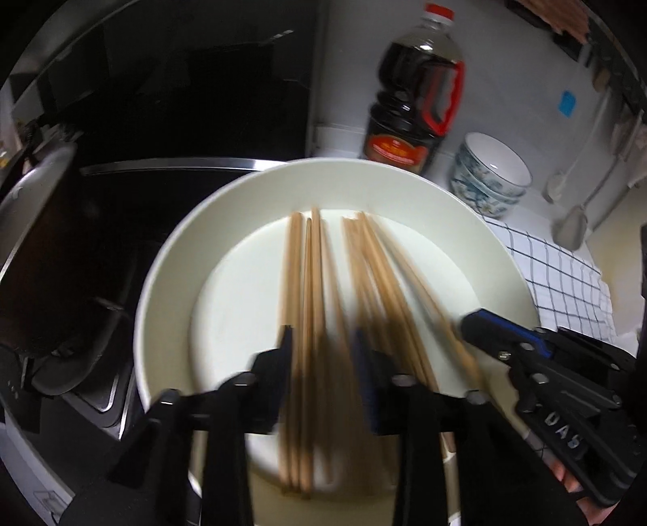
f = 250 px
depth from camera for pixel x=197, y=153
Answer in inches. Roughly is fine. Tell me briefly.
Around 12 inches.
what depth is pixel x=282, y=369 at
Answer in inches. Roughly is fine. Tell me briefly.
4 inches from the camera.
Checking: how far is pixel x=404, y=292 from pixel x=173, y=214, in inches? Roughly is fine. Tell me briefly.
roughly 11 inches
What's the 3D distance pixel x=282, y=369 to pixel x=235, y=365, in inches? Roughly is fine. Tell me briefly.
Estimated: 4 inches.
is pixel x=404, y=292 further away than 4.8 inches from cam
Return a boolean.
True
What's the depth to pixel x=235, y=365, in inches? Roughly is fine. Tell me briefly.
I'd say 6 inches.
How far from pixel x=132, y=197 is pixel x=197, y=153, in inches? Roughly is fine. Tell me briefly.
Roughly 5 inches in a straight line.
